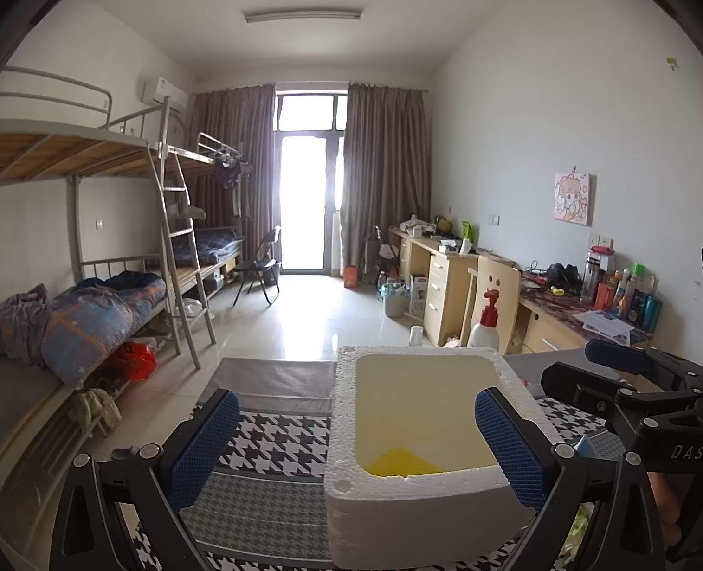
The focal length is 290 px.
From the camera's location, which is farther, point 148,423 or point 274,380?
point 148,423

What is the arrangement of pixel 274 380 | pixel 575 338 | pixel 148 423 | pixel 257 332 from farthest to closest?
pixel 257 332 → pixel 148 423 → pixel 575 338 → pixel 274 380

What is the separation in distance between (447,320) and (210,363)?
169.0 cm

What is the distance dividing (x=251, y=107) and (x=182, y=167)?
1564 mm

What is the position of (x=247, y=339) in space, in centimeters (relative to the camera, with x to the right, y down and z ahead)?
(-82.7, 41.5, 212.8)

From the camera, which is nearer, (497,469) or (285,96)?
(497,469)

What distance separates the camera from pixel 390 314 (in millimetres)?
2732

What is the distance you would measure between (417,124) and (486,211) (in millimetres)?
1941

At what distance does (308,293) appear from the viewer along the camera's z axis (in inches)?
126.89

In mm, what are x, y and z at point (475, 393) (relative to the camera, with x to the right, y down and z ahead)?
(135, 115, 273)

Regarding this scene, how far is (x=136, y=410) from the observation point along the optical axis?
1162 millimetres

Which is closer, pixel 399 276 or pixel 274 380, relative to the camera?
pixel 274 380

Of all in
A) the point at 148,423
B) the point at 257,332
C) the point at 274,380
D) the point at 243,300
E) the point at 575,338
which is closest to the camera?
the point at 274,380

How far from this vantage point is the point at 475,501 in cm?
12.3

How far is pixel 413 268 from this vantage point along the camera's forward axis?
271.9 centimetres

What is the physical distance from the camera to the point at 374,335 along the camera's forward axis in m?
2.330

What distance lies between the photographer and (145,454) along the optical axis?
55 millimetres

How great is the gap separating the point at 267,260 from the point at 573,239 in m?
2.864

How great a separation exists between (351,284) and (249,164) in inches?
79.98

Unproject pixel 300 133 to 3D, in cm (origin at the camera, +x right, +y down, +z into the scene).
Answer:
(-69.7, -208.3, 348.1)

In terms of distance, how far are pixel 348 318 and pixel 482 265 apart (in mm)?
1533

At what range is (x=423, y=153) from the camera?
3511mm

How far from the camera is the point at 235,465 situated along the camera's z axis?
11.31 inches
